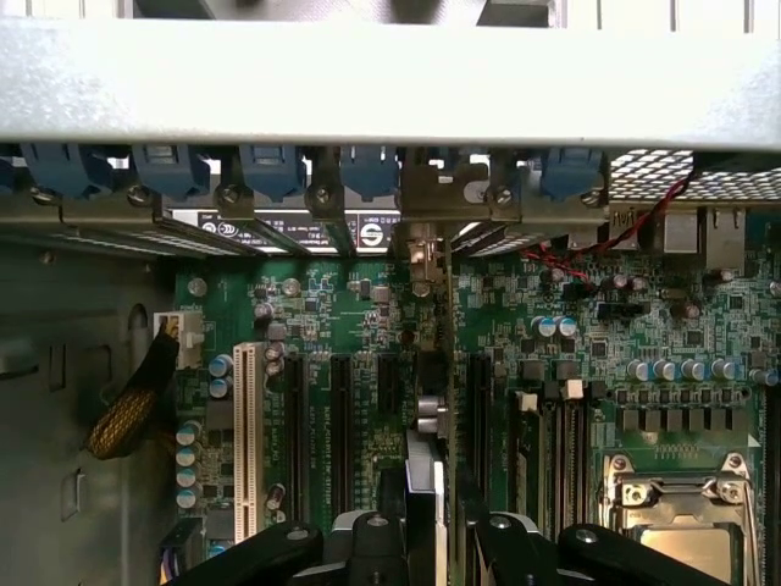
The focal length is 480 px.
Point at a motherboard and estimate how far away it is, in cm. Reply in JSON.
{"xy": [603, 393], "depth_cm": 20.2}
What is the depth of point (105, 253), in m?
0.167
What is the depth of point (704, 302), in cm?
22.3
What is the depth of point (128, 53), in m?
0.064
